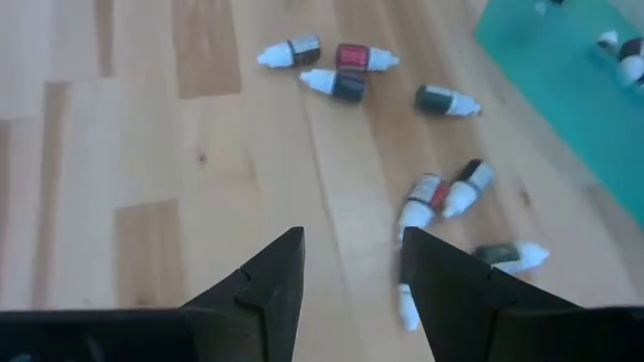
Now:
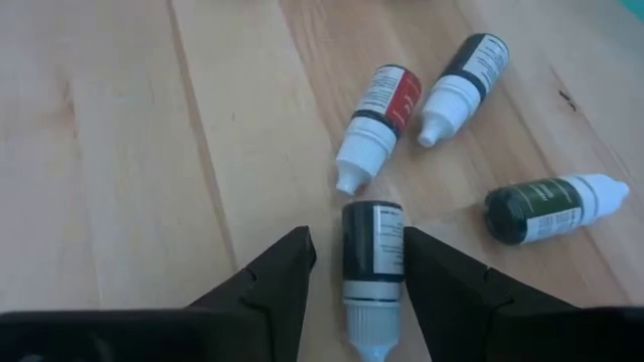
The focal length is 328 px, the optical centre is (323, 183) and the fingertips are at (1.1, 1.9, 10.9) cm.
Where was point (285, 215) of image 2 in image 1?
[368, 250]
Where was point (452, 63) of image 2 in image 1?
[462, 174]
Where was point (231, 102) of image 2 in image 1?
[343, 183]
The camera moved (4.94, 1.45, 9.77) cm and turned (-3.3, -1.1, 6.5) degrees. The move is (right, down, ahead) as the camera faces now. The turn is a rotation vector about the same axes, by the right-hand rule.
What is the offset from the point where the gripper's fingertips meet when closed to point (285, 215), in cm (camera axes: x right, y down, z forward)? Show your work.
Match in image 1: (368, 250)
Lens distortion: small
With the camera's turn undone = (368, 250) rotated by (3.3, 1.1, -6.5) degrees = (380, 225)
Shift in x = 380 - 285 = 95 px
Pixels from centre = 380 - 323 = 57 px
Depth = (focal length * move right - pixels from centre * move ahead) / shift = (328 * 4.94 - 57 * 9.77) / 95 = (1620.32 - 556.89) / 95 = 1063.43 / 95 = 11.2 cm
Right of the camera = (x - centre x) * depth / focal length = (285 - 323) * 11.2 / 328 = -1.3 cm
Down from the camera = (y - centre y) * depth / focal length = (215 - 183) * 11.2 / 328 = 1.1 cm
Offset = (right, down, depth) - fingertips = (-1.3, 1.1, 11.2) - (1.1, 1.9, 10.9) = (-2.4, -0.8, 0.3) cm
Between the fingers? maybe
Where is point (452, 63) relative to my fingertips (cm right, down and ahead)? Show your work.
Match in image 1: (462, 174)
Lens distortion: small
With the camera's turn undone = (462, 174) rotated by (3.3, 1.1, -6.5) degrees = (467, 139)
Shift in y = 139 - 63 = 76 px
Pixels from centre = 139 - 183 = -44 px
Depth = (focal length * move down - pixels from centre * move ahead) / shift = (328 * 1.45 - (-44) * 9.77) / 76 = (475.6 - (-429.88)) / 76 = 905.48 / 76 = 11.9 cm
Right of the camera = (x - centre x) * depth / focal length = (452 - 323) * 11.9 / 328 = 4.7 cm
Down from the camera = (y - centre y) * depth / focal length = (63 - 183) * 11.9 / 328 = -4.4 cm
Offset = (right, down, depth) - fingertips = (4.7, -4.4, 11.9) - (1.1, 1.9, 10.9) = (3.6, -6.3, 1.0) cm
Between the fingers? no
